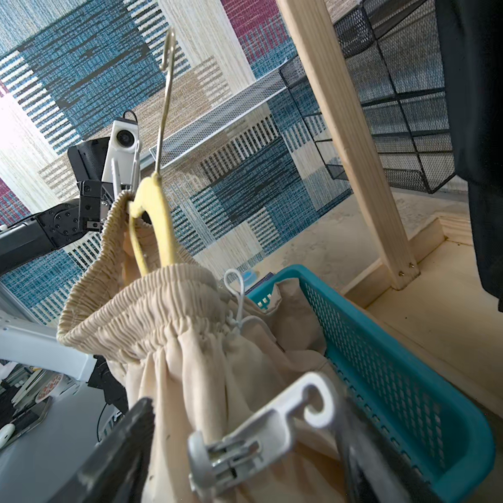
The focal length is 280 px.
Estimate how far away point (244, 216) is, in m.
0.873
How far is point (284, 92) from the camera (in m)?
0.784
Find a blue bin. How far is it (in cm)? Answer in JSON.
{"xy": [435, 426], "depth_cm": 24.8}
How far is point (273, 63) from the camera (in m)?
0.779
